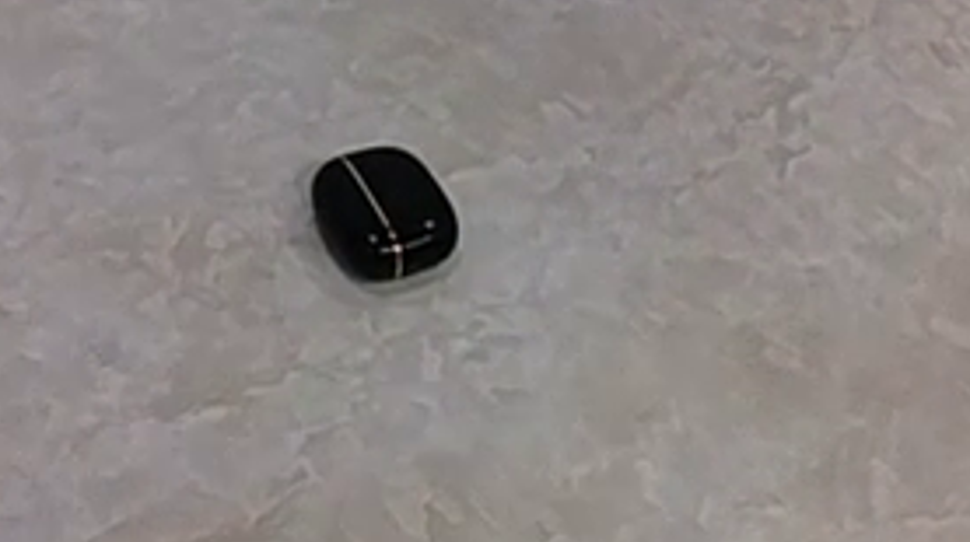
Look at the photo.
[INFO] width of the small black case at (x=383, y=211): 47 millimeters.
